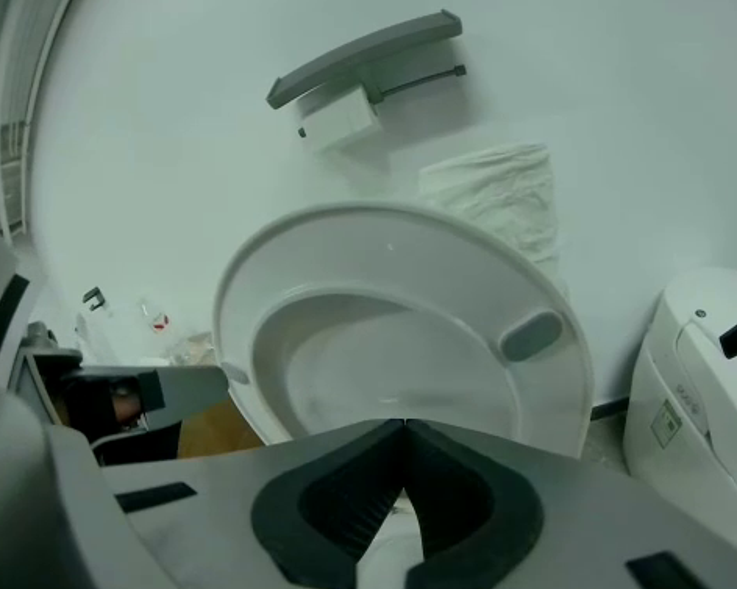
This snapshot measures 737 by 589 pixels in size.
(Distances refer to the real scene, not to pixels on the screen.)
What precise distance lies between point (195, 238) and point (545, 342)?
0.741m

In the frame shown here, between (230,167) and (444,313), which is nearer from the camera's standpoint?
(444,313)

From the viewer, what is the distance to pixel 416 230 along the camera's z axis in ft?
0.446

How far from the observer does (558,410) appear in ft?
0.443

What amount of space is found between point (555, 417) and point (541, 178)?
17.9 centimetres

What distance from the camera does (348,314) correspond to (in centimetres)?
17.6

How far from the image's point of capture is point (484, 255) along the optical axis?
0.417 feet

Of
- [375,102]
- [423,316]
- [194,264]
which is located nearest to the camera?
[423,316]

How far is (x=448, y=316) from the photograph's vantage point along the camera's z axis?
5.81 inches

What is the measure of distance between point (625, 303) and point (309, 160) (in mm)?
722

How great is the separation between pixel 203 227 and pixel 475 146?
0.624m

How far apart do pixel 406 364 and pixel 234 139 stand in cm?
53.2

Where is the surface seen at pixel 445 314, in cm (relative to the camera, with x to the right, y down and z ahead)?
(5.0, 1.3, 14.8)

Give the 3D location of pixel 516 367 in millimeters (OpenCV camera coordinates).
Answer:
(102, 52, 141)

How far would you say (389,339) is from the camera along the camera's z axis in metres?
0.171

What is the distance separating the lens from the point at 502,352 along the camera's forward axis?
14.1 cm

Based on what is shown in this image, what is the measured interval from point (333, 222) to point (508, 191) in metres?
0.115

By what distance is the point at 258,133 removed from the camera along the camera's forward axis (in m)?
0.397

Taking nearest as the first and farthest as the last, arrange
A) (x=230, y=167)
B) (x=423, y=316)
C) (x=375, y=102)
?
(x=423, y=316) → (x=375, y=102) → (x=230, y=167)

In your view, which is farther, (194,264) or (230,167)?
(194,264)

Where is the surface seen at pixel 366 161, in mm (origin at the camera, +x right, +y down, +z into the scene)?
(-9, -232, 387)

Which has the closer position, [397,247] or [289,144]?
[397,247]

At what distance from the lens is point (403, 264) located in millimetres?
146
